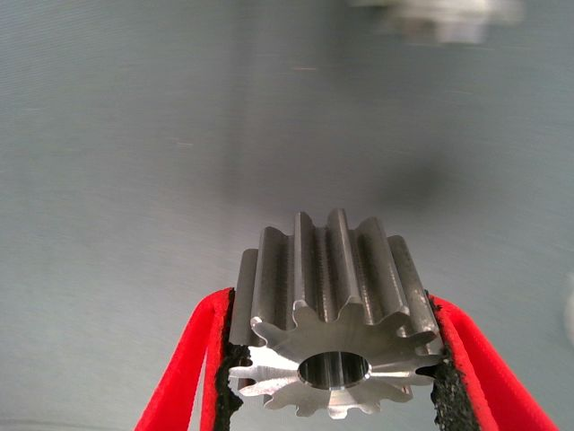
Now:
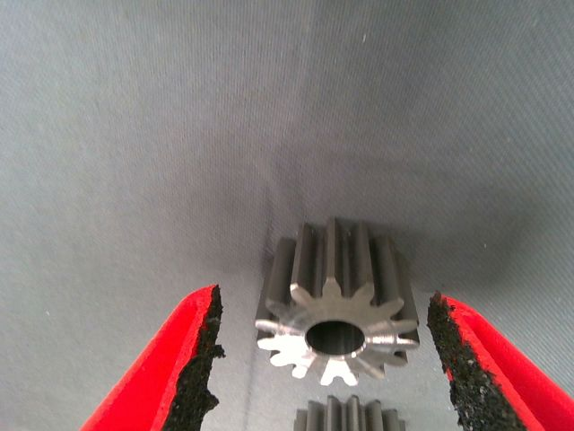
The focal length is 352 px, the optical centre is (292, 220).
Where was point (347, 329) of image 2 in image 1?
on the gripper
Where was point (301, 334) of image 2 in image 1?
moved
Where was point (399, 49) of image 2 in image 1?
out of view
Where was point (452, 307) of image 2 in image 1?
on the gripper
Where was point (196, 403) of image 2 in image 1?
on the gripper
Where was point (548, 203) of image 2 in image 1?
out of view
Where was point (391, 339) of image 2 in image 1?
moved
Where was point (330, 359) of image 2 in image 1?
moved
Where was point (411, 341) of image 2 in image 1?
moved
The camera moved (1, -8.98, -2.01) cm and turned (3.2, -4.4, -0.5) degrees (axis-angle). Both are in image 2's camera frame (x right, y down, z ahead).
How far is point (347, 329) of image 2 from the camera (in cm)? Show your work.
Same point in image 1: it moves with the camera, so can't triangulate
Depth ~ 9.2 cm
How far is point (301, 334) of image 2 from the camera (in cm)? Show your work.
Same point in image 1: it moved, so can't triangulate
Depth ~ 8.6 cm
